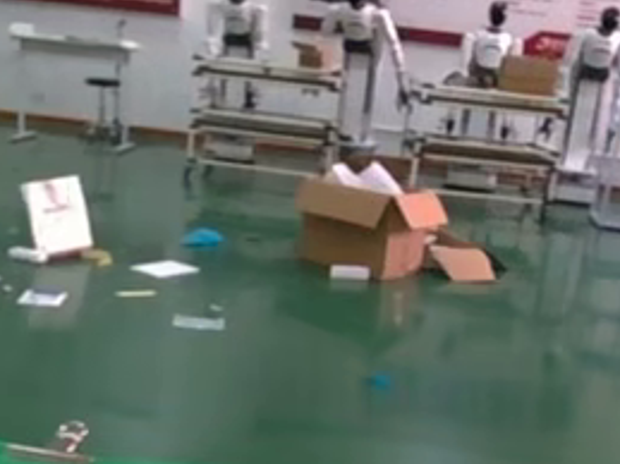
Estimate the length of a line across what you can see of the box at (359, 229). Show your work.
Physical size ≈ 59.1 cm
Endpoints: (301, 222), (427, 239)
Size in pixels = √((427 - 301)² + (239 - 222)²) = 127 px
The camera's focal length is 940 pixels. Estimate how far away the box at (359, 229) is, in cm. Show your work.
Distance from the camera = focal length · physical size / size in pixels = 940 · 59.1 / 127 = 437.4 cm
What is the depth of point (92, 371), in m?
2.979
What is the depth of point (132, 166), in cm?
607.6
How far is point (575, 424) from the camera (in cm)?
304.7
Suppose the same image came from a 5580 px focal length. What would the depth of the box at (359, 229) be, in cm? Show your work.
Distance from the camera = focal length · physical size / size in pixels = 5580 · 59.1 / 127 = 2596.7 cm
